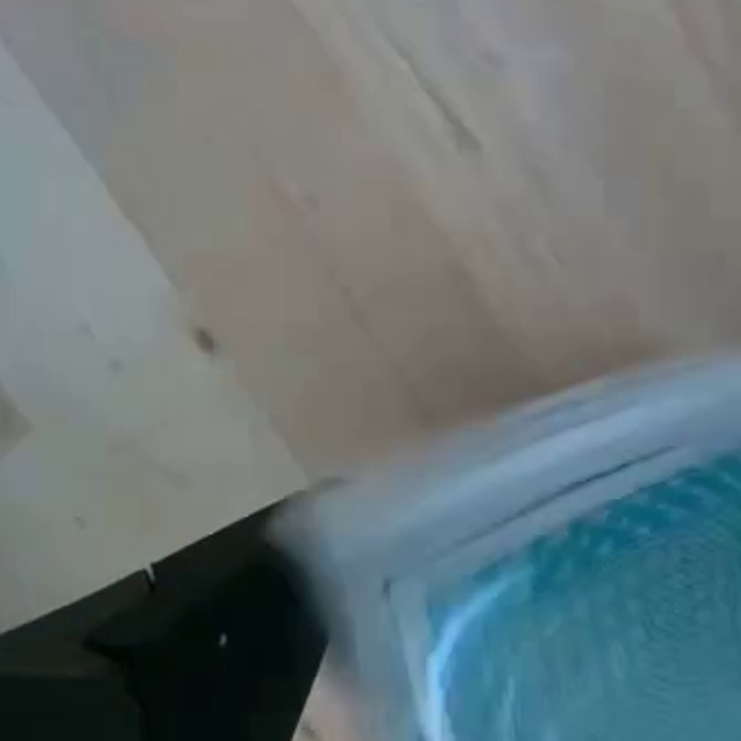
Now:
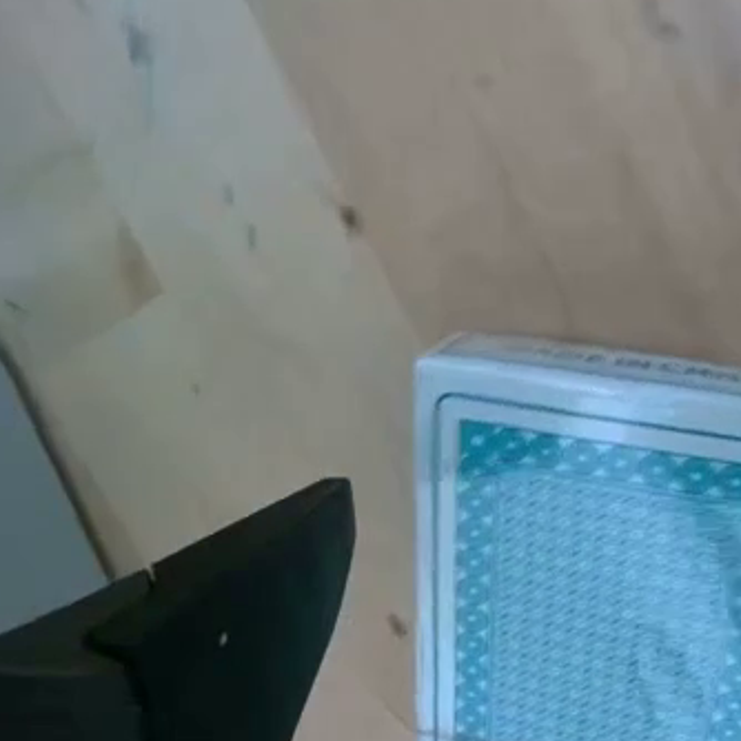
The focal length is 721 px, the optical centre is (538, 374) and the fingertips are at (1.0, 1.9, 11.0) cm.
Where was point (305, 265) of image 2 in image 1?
[167, 390]
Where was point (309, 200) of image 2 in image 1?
[167, 330]
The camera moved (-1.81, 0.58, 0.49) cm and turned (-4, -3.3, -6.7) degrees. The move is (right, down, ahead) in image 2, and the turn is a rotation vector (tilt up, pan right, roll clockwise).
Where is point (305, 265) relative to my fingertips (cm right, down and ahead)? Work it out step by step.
Same point in image 1: (167, 390)
Lens distortion: small
Without the rotation = (167, 390) rotated by (4, 3.3, 6.7) degrees = (221, 300)
Parallax in x = 221 - 305 = -84 px
Pixels from centre = 221 - 538 = -317 px
Depth = (focal length * move right - pixels from centre * move ahead) / parallax = (721 * (-1.81) - (-317) * 0.49) / (-84) = (-1305.01 - (-155.33)) / (-84) = -1149.68 / (-84) = 13.7 cm
Right of the camera = (x - centre x) * depth / focal length = (305 - 538) * 13.7 / 721 = -4.4 cm
Down from the camera = (y - centre y) * depth / focal length = (265 - 374) * 13.7 / 721 = -2.1 cm
Offset = (right, down, depth) - fingertips = (-4.4, -2.1, 13.7) - (1.0, 1.9, 11.0) = (-5.4, -4.0, 2.7) cm
Would the fingertips close on that exact spot? no
